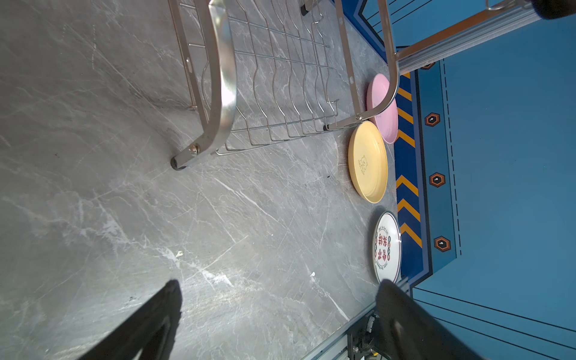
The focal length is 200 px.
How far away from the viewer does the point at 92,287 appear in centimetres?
17.9

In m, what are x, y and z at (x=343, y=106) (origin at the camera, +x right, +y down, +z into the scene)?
(0.157, -0.163, 0.503)

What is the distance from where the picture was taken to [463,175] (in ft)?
2.078

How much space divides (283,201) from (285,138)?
0.337 ft

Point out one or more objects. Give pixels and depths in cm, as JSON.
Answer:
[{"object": "red-lettered white plate", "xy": [386, 246], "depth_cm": 59.8}, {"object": "dish rack", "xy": [223, 93], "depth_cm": 11.9}]

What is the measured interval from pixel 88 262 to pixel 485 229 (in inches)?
34.62

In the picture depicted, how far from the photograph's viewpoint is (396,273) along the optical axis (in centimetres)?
60.0

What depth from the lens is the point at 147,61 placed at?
0.221m

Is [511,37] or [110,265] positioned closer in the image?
[110,265]

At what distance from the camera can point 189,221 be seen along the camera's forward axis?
23.8 centimetres

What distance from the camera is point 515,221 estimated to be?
0.553 meters

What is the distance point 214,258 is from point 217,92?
0.661 ft

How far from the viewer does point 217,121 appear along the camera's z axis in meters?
0.129

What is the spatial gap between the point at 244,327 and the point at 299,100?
36.0 centimetres

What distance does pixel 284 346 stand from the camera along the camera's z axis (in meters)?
0.321

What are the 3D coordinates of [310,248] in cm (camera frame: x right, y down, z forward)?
(5.6, 12.6, 37.9)

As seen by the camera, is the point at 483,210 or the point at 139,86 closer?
the point at 139,86

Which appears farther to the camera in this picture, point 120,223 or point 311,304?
point 311,304
